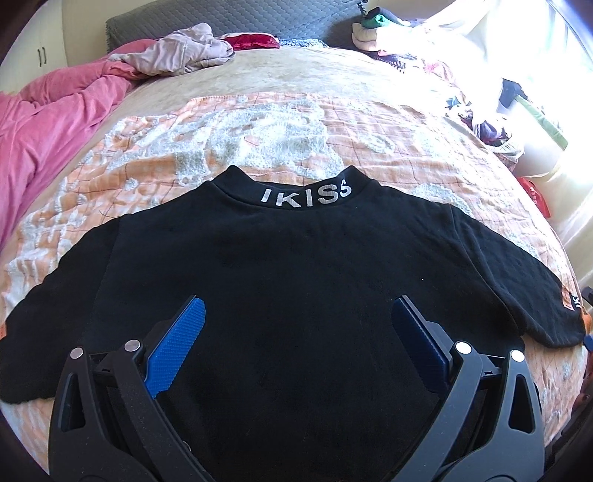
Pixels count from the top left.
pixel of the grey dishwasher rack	no grey dishwasher rack visible
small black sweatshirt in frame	yes
